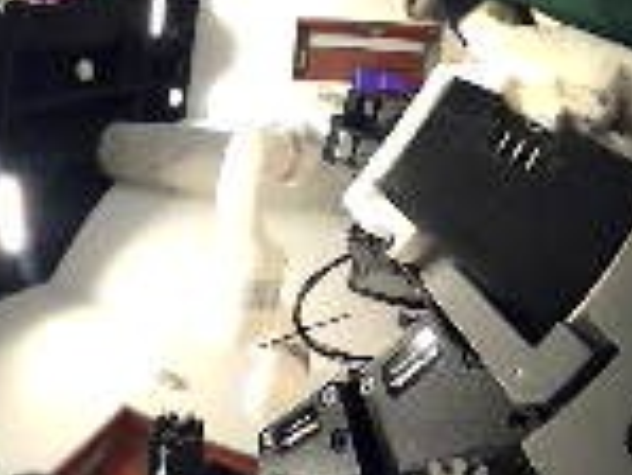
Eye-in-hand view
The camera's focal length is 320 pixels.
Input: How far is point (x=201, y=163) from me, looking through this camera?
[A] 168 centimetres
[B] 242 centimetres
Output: B
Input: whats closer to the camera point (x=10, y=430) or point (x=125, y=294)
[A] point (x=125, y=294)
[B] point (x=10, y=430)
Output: B
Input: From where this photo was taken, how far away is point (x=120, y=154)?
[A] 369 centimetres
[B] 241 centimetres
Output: B
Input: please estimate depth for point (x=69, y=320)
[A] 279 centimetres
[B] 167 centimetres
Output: B
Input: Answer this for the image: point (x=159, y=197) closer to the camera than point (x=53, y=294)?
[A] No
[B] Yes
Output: A
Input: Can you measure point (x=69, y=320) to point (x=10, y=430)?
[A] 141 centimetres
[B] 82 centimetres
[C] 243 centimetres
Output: B
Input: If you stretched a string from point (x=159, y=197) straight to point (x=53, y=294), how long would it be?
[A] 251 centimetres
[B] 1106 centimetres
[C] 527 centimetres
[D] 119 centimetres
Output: D
